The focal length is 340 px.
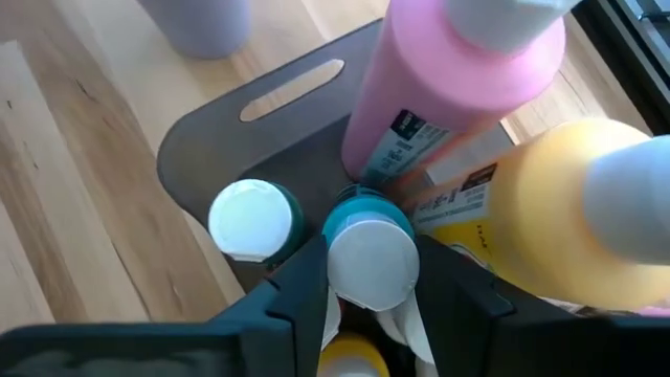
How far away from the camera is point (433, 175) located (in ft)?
0.735

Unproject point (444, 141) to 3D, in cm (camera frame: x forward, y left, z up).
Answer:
(11.2, -3.4, 1.5)

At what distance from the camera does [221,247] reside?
109mm

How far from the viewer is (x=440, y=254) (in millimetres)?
86

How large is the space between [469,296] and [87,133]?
9.43 inches

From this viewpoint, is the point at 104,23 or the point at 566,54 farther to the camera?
the point at 566,54

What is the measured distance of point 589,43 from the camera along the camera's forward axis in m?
0.257

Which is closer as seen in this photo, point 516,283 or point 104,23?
point 516,283

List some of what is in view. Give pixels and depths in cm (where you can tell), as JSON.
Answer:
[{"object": "white cap", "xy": [369, 257], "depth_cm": 9.6}, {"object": "dark grey tray", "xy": [241, 115]}]

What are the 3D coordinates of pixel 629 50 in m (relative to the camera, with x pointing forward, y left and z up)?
(0.242, -0.207, 0.099)

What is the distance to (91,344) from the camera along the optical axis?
0.034m

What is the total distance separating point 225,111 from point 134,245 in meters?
0.116

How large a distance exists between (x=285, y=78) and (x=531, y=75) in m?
0.100

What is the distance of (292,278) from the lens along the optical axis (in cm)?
7.3

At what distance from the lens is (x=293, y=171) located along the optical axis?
0.712ft

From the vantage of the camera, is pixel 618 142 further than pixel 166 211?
No

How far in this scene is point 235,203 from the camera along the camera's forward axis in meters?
0.111

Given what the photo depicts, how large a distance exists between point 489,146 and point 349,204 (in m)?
0.159
